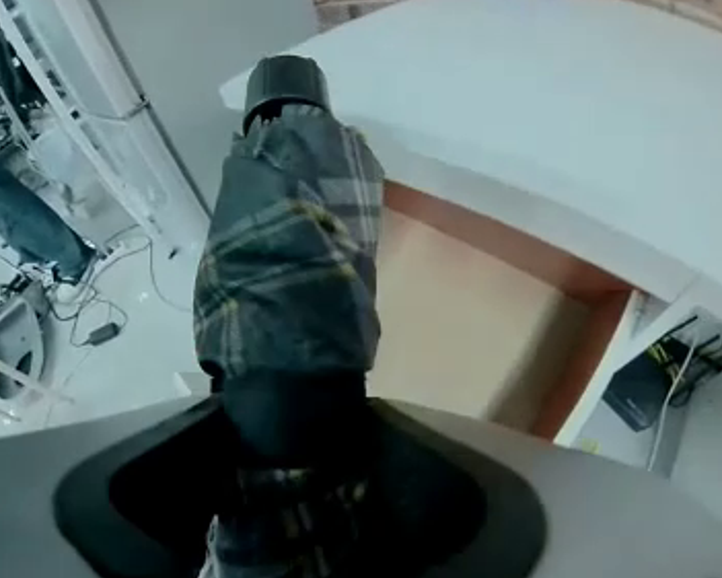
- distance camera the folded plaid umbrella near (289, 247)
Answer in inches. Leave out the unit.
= 3.7
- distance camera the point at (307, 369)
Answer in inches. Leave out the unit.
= 3.7
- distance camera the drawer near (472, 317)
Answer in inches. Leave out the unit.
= 13.5
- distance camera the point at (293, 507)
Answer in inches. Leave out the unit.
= 3.7
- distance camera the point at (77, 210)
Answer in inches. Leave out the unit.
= 54.2
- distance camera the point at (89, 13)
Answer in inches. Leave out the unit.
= 9.5
